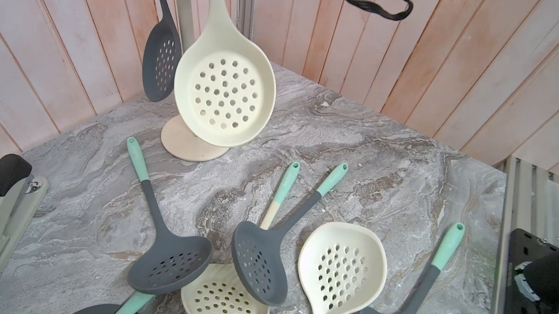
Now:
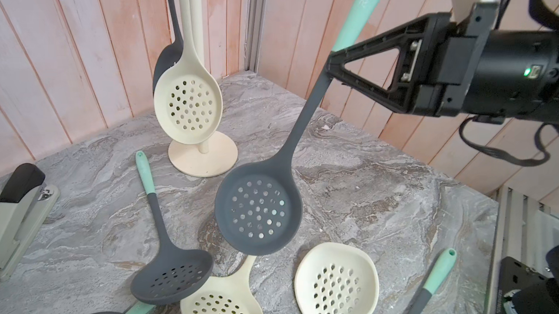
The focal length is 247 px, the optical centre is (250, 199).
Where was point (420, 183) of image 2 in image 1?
[425, 157]
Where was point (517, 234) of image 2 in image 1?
[527, 205]
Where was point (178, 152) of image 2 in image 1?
[171, 136]
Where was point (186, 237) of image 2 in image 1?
[184, 224]
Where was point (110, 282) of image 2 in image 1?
[106, 274]
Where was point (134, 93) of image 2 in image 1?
[122, 77]
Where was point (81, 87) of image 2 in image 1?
[65, 72]
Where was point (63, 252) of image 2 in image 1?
[56, 245]
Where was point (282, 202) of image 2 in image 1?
moved
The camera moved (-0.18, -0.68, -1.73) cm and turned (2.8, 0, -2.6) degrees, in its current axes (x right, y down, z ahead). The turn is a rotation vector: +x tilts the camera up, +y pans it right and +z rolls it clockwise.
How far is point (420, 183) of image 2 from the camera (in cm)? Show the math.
Same point in image 1: (425, 157)
Lens distortion: small
Corrected for the turn = (425, 157) rotated by (-2.8, 0, 2.6) degrees = (425, 177)
Disparity in y = 177 − 183 = -6 px, too small to triangulate
Depth by eye ≈ 52.5 cm
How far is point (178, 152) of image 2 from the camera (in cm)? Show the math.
Same point in image 1: (171, 136)
Lens distortion: small
Corrected for the turn = (171, 136) rotated by (-2.8, 0, 2.6) degrees = (175, 145)
Disparity in y = 145 − 152 = -7 px, too small to triangulate
Depth by eye ≈ 48.6 cm
